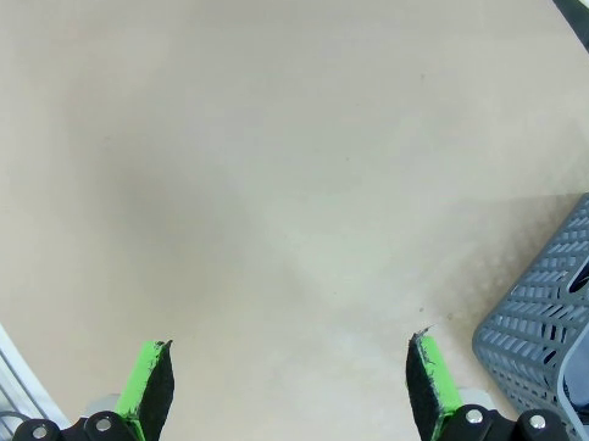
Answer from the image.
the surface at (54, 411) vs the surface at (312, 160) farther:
surface at (54, 411)
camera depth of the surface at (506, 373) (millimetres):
284
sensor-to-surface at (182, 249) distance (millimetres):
306
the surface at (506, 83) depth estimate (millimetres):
349
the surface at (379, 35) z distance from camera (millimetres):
335
